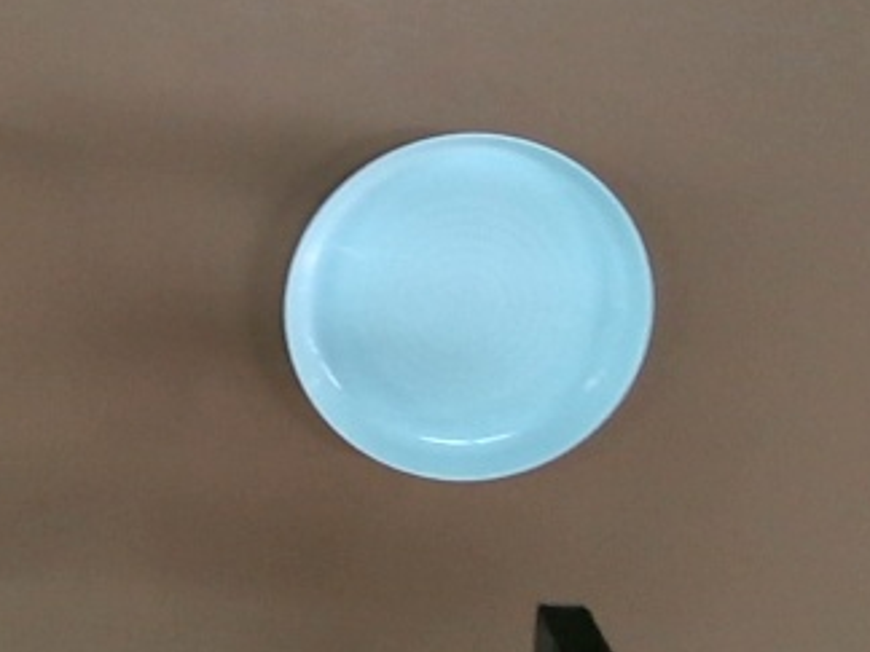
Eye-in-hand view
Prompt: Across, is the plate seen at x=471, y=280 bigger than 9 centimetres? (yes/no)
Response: yes

